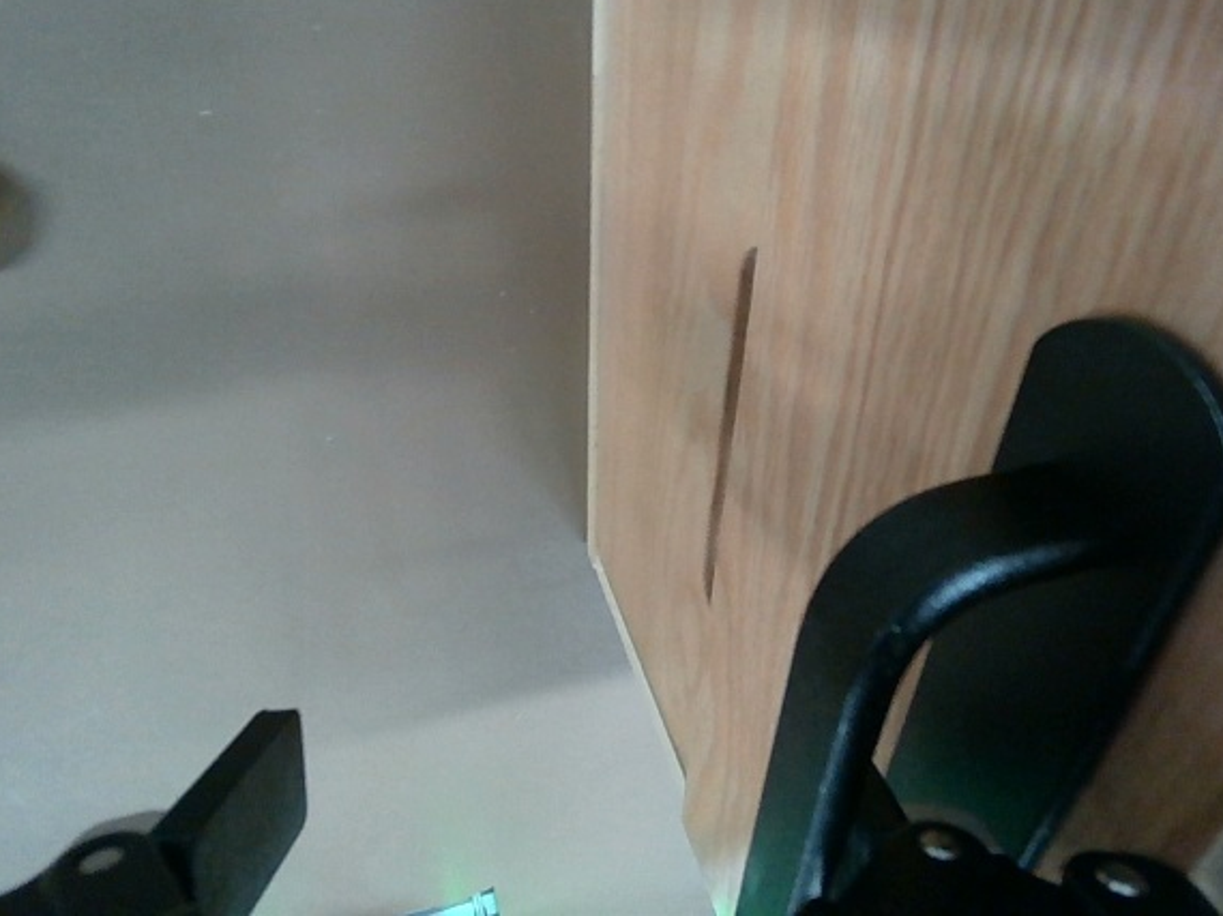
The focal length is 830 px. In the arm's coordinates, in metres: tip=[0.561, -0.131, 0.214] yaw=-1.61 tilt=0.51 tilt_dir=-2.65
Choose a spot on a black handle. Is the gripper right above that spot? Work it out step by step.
Black handle: at (921, 614)
Spot straight below the gripper: (426, 259)
Offset right in the image ≈ 0.039 m
Offset up in the image ≈ 0.057 m, after correcting for the viewing angle (in raw pixels, the point is below the landing spot)
Image right, in the arm's axes = (cos(yaw), sin(yaw)) = (cos(-1.61), sin(-1.61)) = (-0.039, -0.999)
Image up, in the arm's axes = (-sin(yaw), cos(yaw)) = (0.999, -0.039)
Move = offset right * image right + offset up * image up = 0.039 * (-0.039, -0.999) + 0.057 * (0.999, -0.039) = (0.055, -0.041) m
Target = tip + move = (0.561, -0.131) + (0.055, -0.041) = (0.616, -0.172) m
Length of the move = sqrt(0.055^2 + (-0.041)^2) = 0.069 m
Lined up (within 0.02 m)? 0.069 >= 0.02, so no
